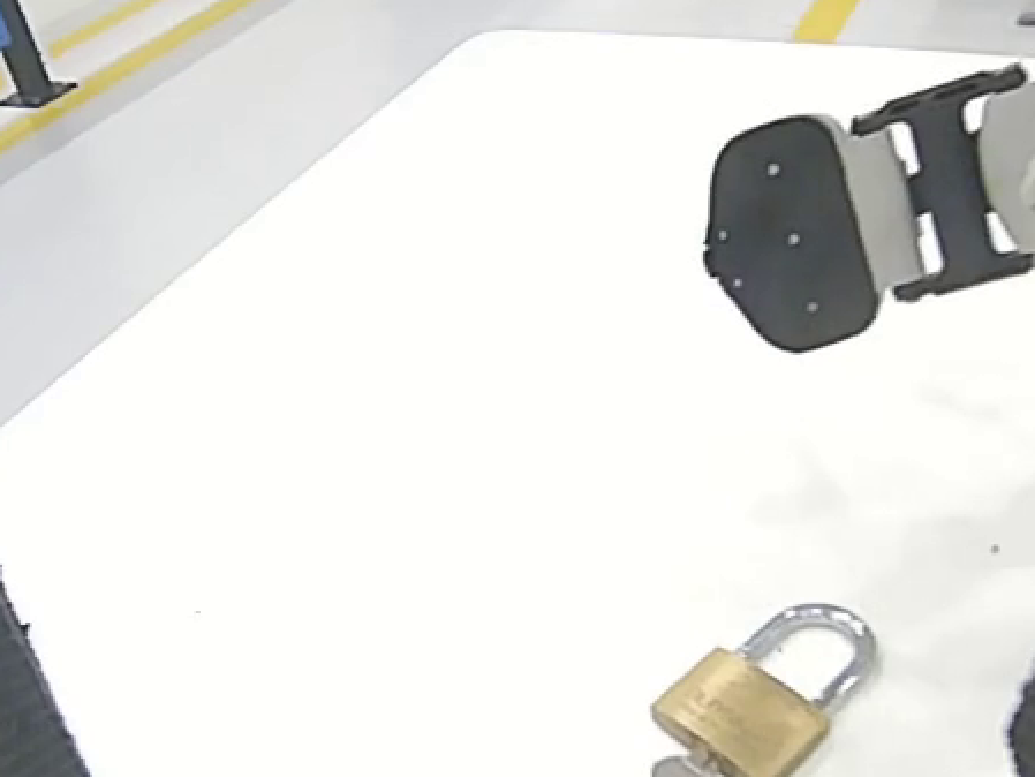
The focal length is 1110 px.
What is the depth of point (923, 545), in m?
0.393
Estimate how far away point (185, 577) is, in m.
0.420
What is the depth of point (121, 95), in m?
2.552
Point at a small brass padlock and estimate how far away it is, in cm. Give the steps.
Position in the image: (741, 722)
Opposite edges: (708, 656), (807, 755)
Size in the image = √((807 - 708)² + (755 - 656)²) = 140 px
Actual size ≈ 4.3 cm
Depth = focal length · actual size / size in the image = 1110 · 4.3 / 140 = 34.1 cm
